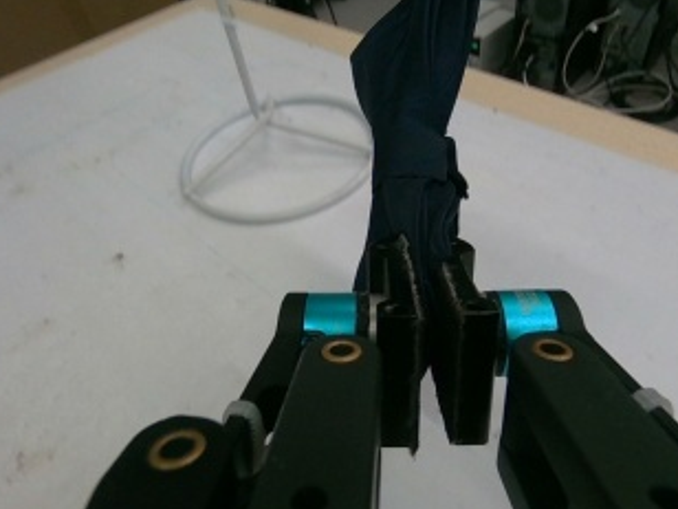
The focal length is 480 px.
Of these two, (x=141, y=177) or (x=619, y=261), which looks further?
(x=141, y=177)

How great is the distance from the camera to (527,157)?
293 millimetres

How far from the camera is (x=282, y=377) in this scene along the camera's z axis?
7.5 centimetres

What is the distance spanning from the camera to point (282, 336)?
0.09 metres

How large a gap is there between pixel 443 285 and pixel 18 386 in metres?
0.23

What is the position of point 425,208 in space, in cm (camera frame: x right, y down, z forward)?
(2.1, -1.1, 11.6)

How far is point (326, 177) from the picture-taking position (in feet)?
1.02

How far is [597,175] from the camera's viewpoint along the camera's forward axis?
273 mm

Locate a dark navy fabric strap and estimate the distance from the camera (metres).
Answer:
[414,126], 0.129 metres

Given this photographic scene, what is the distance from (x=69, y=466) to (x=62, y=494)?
0.038 ft

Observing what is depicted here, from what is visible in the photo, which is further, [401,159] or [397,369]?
[401,159]

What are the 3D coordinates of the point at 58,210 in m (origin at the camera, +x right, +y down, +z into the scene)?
(-0.187, -0.029, 0.329)

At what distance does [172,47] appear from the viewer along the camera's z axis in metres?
0.49

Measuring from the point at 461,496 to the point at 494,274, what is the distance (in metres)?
0.11

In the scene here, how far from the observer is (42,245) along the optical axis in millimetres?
306

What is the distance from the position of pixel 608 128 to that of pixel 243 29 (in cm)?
36.2

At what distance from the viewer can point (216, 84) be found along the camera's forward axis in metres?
0.42
